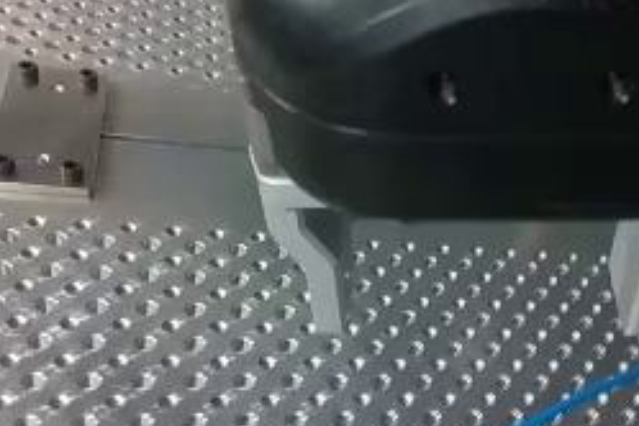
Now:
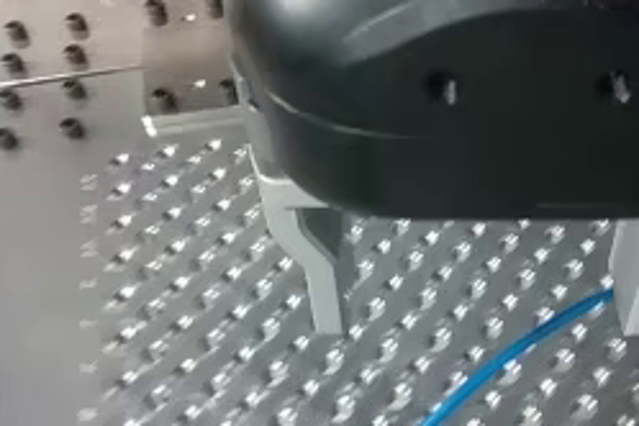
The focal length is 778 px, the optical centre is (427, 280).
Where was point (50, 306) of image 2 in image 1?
out of view
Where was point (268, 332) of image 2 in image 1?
[30, 425]
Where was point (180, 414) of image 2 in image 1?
out of view
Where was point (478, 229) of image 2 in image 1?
[270, 363]
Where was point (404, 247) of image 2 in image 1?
[193, 366]
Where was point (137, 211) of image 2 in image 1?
out of view
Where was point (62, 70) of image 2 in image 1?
out of view
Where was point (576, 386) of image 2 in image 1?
out of view
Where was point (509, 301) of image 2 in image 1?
out of view
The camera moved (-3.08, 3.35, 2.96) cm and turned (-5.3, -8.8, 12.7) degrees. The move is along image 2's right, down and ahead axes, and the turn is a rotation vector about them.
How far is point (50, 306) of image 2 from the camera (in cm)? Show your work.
Same point in image 1: out of view, so can't triangulate
Depth by eye ≈ 29.3 cm
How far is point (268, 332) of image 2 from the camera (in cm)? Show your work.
Same point in image 1: (30, 425)
Lens distortion: small
Corrected for the turn = (30, 425) rotated by (5.3, 8.8, -12.7) degrees = (205, 410)
Disparity in y = 410 - 332 = 78 px
Pixels from centre = 410 - 280 = 130 px
Depth = (focal length × move down - pixels from centre × move ahead) / disparity = (778 × 3.35 - 130 × 2.96) / 78 = (2606.3 - 384.8) / 78 = 2221.5 / 78 = 28.5 cm
